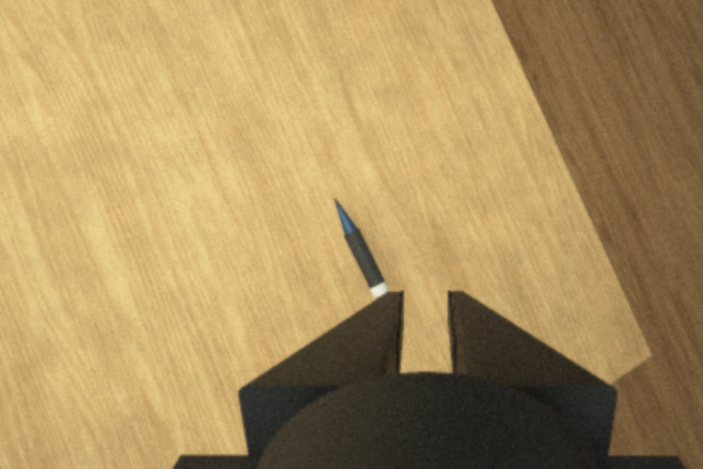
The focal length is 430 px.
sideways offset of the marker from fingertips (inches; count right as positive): -2
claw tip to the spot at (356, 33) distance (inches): 16
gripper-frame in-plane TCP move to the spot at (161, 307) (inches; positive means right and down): -9, 5
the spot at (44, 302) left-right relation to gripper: left
